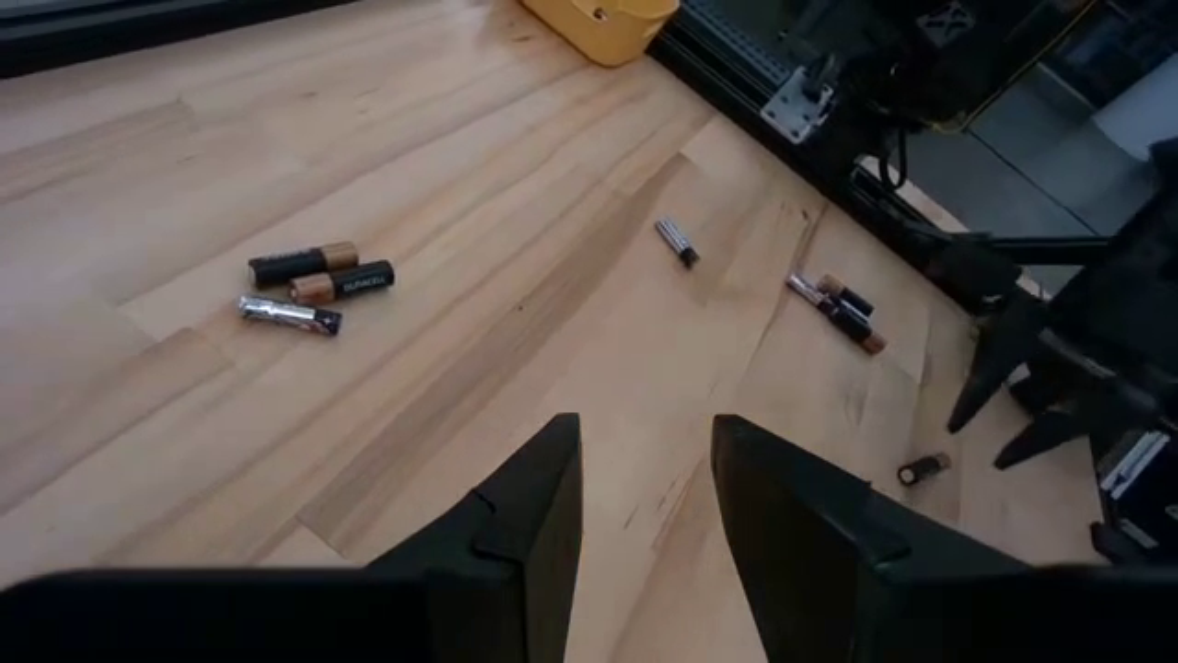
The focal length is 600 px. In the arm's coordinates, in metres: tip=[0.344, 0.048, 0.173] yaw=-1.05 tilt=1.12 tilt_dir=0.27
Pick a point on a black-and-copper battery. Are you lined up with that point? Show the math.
Black-and-copper battery: at (277, 267)
Where the gripper would land if lowered straight down: (409, 649)
Offset right in the image ≈ -0.096 m
Offset up in the image ≈ 0.146 m
Image right, in the arm's axes = (cos(yaw), sin(yaw)) = (cos(-1.05), sin(-1.05)) = (0.498, -0.867)
Image up, in the arm's axes = (-sin(yaw), cos(yaw)) = (0.867, 0.498)
Move = offset right × image right + offset up × image up = -0.096 × (0.498, -0.867) + 0.146 × (0.867, 0.498) = (0.079, 0.156) m
Goal = tip + move = (0.344, 0.048) + (0.079, 0.156) = (0.423, 0.204) m
Length of the move = √(0.079² + 0.156²) = 0.175 m
Lined up (within 0.02 m)? 0.175 ≥ 0.02, so no
